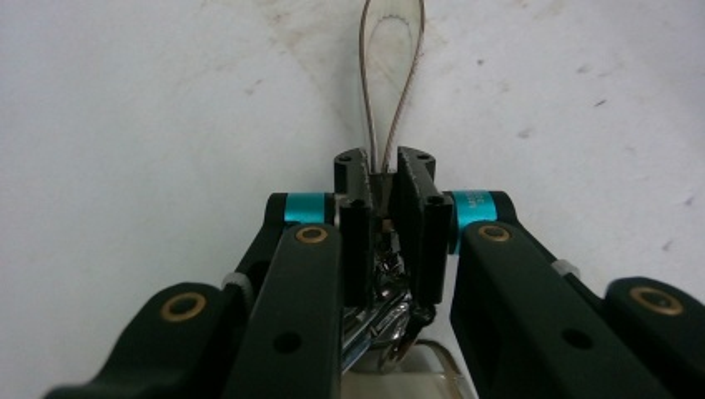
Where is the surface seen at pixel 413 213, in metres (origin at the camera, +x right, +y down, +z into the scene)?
(0.013, 0.003, 0.080)

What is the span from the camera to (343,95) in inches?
4.77

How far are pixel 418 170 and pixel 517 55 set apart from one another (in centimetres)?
7.7

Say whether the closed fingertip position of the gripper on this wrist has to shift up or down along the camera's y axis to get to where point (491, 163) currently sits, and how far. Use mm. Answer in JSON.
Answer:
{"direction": "up", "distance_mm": 18}

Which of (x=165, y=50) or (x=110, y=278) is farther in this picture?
(x=165, y=50)

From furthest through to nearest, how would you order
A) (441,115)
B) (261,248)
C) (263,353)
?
1. (441,115)
2. (261,248)
3. (263,353)

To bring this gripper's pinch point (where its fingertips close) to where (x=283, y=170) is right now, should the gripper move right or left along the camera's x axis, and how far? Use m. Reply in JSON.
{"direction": "left", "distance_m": 0.030}

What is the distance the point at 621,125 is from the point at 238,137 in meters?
0.127

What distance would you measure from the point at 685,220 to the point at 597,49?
0.067 m

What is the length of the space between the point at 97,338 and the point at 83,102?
75mm

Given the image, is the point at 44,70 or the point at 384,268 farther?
the point at 44,70

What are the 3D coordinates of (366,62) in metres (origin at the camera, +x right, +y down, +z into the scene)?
(0.005, -0.048, 0.127)

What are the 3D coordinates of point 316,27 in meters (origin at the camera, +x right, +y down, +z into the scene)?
(-0.013, -0.063, 0.132)

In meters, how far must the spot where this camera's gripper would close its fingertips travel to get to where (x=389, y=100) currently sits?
0.041

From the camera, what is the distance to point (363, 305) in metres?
0.080

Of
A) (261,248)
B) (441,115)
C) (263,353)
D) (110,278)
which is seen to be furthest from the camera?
(441,115)

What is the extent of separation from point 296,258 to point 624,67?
0.458ft

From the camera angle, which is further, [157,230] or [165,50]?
[165,50]

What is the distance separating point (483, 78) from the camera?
0.413 ft

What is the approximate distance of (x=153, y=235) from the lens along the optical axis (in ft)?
0.336

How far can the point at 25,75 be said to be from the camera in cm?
12.0

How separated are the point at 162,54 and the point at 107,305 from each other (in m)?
0.084

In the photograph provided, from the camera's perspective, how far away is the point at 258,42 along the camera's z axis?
5.05 inches

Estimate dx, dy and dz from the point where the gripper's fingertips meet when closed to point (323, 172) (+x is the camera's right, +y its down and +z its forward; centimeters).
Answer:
(-1.8, -1.5, -0.1)

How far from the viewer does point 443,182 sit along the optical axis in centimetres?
11.1

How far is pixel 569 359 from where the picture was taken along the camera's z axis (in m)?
0.044

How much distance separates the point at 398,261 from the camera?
8.8 centimetres
